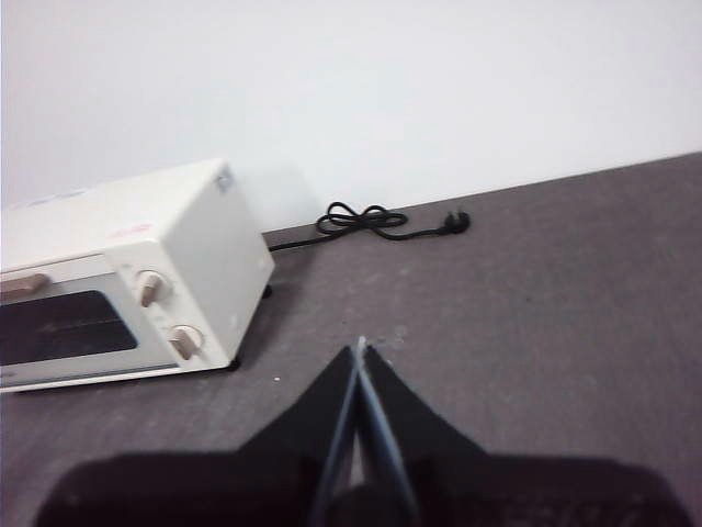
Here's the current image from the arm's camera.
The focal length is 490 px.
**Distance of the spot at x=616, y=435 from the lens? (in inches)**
about 16.1 in

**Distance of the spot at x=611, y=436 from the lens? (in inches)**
about 16.2 in

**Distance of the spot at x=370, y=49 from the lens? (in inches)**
about 27.5 in

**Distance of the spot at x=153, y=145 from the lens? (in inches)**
about 31.8 in

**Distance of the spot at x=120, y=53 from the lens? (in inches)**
about 28.7 in

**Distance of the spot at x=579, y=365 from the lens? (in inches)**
about 18.8 in

